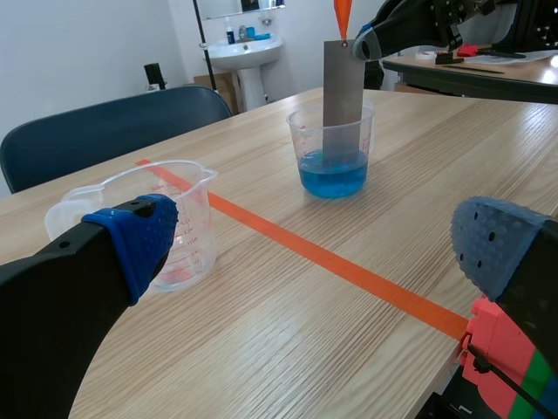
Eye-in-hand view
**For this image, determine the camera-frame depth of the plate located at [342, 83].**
Roughly 0.347 meters.

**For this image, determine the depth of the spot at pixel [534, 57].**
Roughly 0.896 meters.

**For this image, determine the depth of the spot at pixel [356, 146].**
Roughly 0.347 meters.

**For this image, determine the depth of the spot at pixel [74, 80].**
Roughly 1.576 meters.

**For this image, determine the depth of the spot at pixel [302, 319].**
Roughly 0.245 meters.

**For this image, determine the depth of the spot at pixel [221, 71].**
Roughly 2.482 meters.

